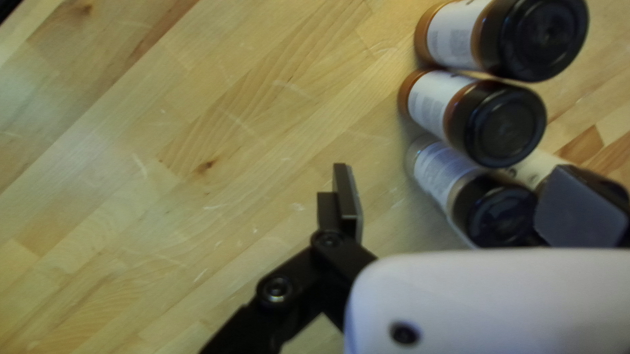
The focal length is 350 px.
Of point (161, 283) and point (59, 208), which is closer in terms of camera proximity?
point (59, 208)

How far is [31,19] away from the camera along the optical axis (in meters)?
0.232

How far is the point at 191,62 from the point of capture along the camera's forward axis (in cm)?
25.2

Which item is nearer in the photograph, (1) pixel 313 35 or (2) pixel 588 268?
(2) pixel 588 268

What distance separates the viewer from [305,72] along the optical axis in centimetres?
26.2

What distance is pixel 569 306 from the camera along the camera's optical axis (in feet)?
0.222

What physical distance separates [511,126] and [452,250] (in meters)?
0.193

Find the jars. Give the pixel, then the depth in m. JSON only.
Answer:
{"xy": [500, 123], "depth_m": 0.178}

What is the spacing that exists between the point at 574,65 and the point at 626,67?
47 mm

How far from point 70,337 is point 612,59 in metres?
0.540

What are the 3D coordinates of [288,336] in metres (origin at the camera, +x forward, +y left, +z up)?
(0.097, 0.006, -0.046)

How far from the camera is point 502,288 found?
71 mm

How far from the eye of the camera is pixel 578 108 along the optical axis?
0.970ft

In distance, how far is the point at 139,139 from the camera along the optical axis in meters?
0.268

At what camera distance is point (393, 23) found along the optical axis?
0.839 ft

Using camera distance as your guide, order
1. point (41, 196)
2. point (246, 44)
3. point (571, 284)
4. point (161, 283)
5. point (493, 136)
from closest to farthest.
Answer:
point (571, 284) < point (493, 136) < point (246, 44) < point (41, 196) < point (161, 283)

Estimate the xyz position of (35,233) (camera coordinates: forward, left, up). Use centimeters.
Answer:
(28.8, 22.8, -5.1)

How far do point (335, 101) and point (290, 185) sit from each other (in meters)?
0.079
